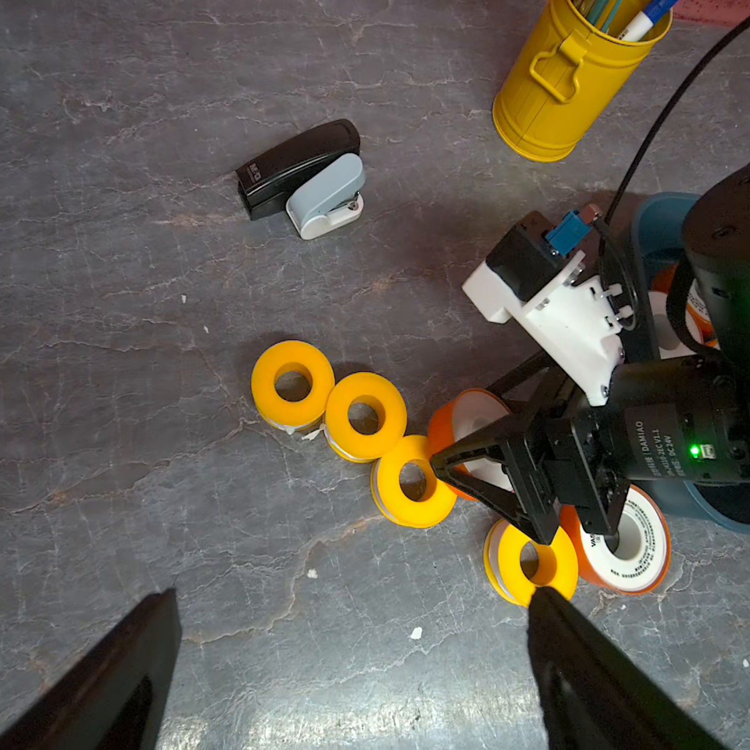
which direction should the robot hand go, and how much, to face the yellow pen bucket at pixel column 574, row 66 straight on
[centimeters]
right by 17.5, up by 13.9
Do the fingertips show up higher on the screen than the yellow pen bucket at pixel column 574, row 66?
no
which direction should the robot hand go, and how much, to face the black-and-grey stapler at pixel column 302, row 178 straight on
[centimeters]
left by 3.7, up by 6.5
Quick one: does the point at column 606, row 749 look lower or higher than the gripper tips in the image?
lower
